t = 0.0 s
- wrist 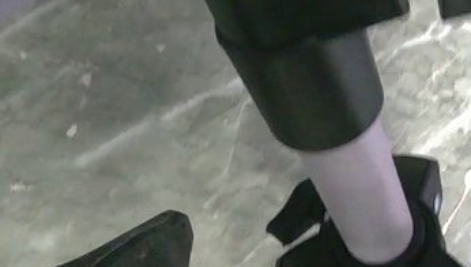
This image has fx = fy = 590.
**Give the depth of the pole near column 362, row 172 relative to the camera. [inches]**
About 4.8 inches.

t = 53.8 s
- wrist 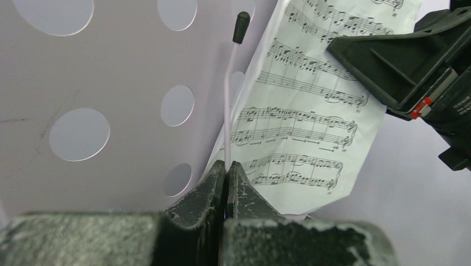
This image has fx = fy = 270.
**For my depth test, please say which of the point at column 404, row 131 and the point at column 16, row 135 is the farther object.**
Looks like the point at column 404, row 131.

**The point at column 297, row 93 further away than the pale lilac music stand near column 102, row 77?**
yes

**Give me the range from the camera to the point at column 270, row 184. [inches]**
The camera is 9.3 inches from the point at column 270, row 184.

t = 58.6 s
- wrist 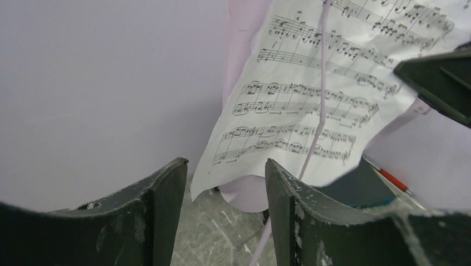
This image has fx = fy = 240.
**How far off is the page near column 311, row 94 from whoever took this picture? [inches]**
Close to 8.2 inches.

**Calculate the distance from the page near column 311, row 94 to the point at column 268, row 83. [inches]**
Around 2.1 inches, point to point.

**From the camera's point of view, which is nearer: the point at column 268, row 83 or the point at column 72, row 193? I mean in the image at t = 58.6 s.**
The closer one is the point at column 268, row 83.

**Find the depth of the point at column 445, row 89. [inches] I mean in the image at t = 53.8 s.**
I'd estimate 8.4 inches.

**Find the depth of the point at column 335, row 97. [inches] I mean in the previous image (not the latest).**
Close to 9.4 inches.

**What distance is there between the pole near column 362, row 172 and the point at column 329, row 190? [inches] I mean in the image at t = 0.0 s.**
About 0.4 inches.

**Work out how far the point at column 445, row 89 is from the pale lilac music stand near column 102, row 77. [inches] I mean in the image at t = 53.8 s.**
About 9.8 inches.

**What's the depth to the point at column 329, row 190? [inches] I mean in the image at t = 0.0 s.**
The camera is 5.0 inches from the point at column 329, row 190.

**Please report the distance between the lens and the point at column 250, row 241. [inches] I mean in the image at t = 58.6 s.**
Looks like 25.3 inches.

